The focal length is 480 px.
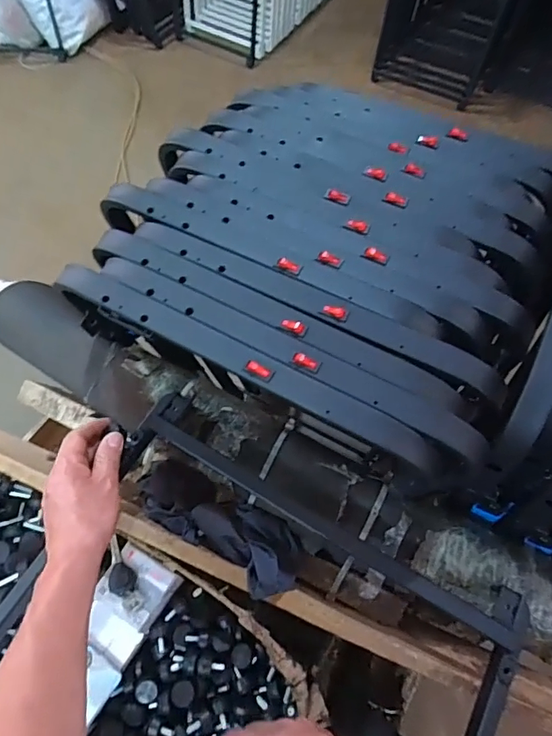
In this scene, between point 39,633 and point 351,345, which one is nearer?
point 39,633

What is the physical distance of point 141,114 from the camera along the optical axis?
2.293 meters

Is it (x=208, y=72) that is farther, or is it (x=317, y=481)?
(x=208, y=72)

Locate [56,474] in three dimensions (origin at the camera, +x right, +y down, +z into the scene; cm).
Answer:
(-22.2, 10.8, 48.5)

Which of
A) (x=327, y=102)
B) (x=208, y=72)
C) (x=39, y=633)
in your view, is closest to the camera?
(x=39, y=633)

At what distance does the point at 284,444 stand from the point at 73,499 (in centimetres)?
26.4

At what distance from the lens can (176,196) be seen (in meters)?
0.586

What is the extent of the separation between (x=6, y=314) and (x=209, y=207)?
0.383 m

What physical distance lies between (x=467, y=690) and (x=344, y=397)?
0.350 m

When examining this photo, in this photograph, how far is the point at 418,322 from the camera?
0.503 meters

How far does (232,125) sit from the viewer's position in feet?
2.168

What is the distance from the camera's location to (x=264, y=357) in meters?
0.470

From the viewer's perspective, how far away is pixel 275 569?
55.2cm

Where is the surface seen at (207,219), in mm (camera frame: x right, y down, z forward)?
(-80, -175, 564)

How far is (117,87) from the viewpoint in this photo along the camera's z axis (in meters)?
2.399

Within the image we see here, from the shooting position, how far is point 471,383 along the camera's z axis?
469 mm

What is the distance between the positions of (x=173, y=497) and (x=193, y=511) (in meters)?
0.039

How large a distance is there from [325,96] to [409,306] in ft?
1.332

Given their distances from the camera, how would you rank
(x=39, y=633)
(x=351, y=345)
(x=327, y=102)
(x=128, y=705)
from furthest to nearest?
(x=327, y=102)
(x=128, y=705)
(x=351, y=345)
(x=39, y=633)

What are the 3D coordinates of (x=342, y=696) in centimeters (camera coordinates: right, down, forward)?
(9.5, 46.9, 68.4)

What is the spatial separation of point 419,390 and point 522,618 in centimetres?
28.1

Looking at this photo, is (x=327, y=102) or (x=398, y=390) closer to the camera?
(x=398, y=390)

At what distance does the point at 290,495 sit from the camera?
0.594m
